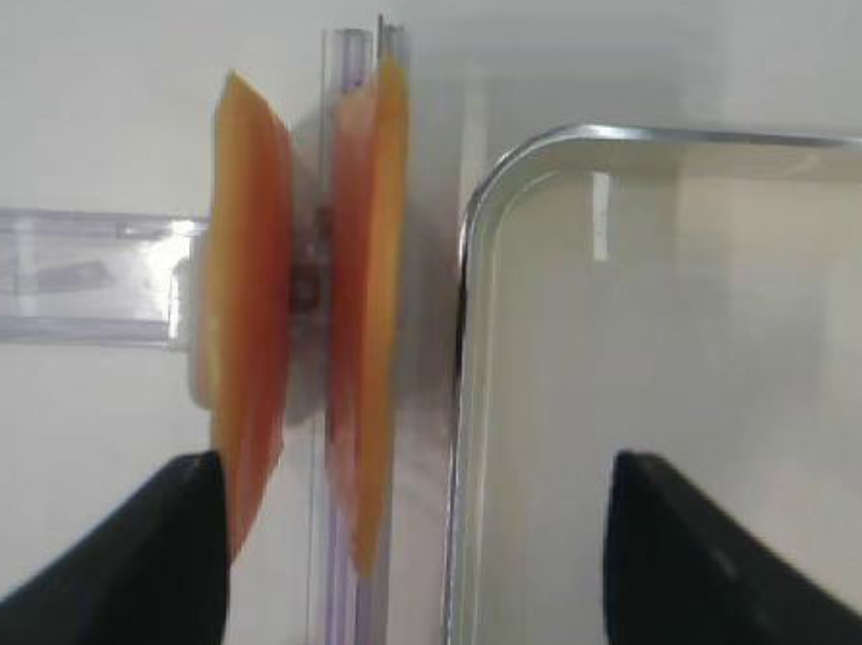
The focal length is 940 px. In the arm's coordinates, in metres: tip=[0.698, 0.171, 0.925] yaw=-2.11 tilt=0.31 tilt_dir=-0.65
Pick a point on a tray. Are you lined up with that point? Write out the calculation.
Tray: pixel (472, 240)
Spot straight below the gripper: (393, 346)
Error right in the picture ≈ 0.020 m
Error up in the picture ≈ 0.028 m
Picture right, in the arm's axes = (cos(yaw), sin(yaw)) = (cos(-2.11), sin(-2.11)) = (-0.513, -0.858)
Picture up, in the arm's axes = (-sin(yaw), cos(yaw)) = (0.858, -0.513)
Move = error right × picture right + error up × picture up = 0.020 × (-0.513, -0.858) + 0.028 × (0.858, -0.513) = (0.014, -0.032) m
Goal = tip + move = (0.698, 0.171) + (0.014, -0.032) = (0.712, 0.139) m
Length of the move = √(0.014² + (-0.032)²) = 0.035 m
Lined up (within 0.02 m)? 0.035 ≥ 0.02, so no
